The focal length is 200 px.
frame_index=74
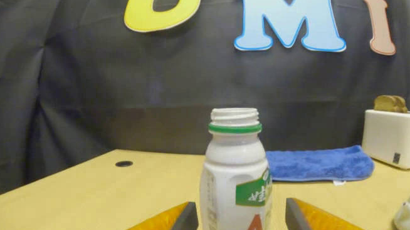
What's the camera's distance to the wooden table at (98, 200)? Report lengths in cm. 35.3 cm.
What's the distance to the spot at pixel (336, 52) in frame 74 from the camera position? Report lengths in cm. 54.4 cm.
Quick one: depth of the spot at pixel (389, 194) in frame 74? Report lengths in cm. 24.7 cm.
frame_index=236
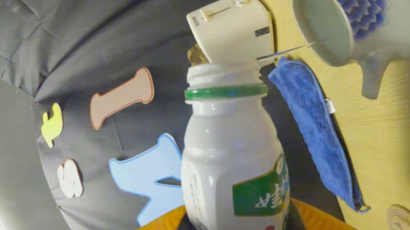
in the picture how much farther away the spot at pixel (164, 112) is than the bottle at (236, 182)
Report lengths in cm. 56.8 cm.
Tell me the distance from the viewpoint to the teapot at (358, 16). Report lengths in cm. 6.3 cm.
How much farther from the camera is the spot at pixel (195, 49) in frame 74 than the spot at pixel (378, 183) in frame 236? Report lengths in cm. 43.1 cm.
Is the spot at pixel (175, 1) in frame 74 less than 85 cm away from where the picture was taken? Yes.
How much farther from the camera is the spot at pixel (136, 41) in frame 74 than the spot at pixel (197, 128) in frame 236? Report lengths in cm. 57.6 cm.
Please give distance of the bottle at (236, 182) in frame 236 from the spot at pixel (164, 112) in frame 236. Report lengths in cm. 59.0 cm.
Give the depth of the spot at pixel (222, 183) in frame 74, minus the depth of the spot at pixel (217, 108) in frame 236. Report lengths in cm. 4.3 cm.
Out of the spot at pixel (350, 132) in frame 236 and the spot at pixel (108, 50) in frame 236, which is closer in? The spot at pixel (350, 132) in frame 236.
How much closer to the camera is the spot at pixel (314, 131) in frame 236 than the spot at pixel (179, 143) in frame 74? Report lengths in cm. 34.3 cm.
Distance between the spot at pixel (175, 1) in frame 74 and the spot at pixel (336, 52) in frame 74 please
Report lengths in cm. 61.6 cm.
